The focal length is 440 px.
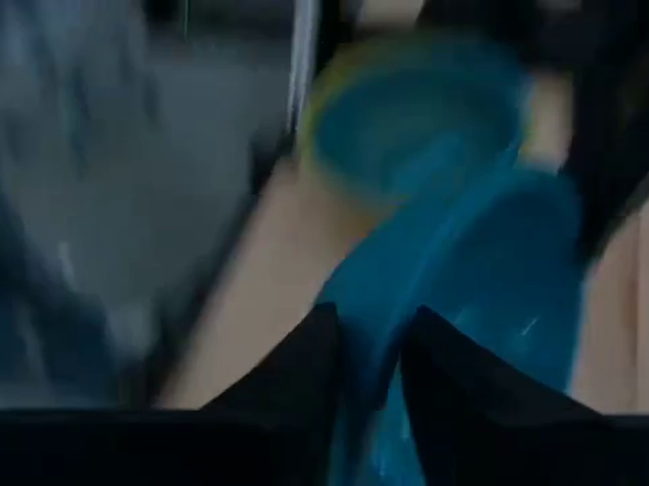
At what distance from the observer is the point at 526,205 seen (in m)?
0.15

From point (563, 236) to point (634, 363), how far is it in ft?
0.73

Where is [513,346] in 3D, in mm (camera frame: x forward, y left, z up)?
(182, -79, -43)

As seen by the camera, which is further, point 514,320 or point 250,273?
point 250,273

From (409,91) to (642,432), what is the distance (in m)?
0.43

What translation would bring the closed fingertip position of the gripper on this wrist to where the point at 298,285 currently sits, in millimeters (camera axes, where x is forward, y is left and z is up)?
(297, 35, -20)

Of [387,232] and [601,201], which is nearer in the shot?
[387,232]

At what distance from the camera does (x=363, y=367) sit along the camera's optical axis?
8.8 cm

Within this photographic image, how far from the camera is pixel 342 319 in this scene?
0.10 metres

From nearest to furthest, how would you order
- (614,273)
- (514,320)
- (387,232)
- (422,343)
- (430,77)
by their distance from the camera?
(422,343)
(387,232)
(514,320)
(614,273)
(430,77)

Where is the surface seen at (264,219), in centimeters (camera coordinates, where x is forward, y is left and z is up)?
(45.8, 6.2, 2.4)

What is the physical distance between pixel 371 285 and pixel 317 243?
0.33 m

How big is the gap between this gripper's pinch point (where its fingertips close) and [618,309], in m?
0.32

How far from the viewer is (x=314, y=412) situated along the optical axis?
65 mm

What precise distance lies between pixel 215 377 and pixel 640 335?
33.4 cm

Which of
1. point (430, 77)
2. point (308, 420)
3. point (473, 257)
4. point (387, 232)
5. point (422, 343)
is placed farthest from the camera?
point (430, 77)

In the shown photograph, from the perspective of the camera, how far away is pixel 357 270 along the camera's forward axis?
0.11 meters

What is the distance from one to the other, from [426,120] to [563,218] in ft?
0.93

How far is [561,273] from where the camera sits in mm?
174

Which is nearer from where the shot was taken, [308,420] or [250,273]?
[308,420]

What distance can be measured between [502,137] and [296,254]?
215 mm

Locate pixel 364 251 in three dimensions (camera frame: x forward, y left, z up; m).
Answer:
(0.109, -0.010, -0.002)

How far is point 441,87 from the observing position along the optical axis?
0.42 meters

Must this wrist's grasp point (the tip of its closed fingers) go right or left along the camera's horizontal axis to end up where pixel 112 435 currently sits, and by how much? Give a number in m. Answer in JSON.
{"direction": "left", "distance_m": 0.028}

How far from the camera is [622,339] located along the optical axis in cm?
32.6

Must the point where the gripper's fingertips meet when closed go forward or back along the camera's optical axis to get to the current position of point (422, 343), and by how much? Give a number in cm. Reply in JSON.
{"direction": "back", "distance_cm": 2.4}

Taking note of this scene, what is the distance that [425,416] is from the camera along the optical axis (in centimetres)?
8.5
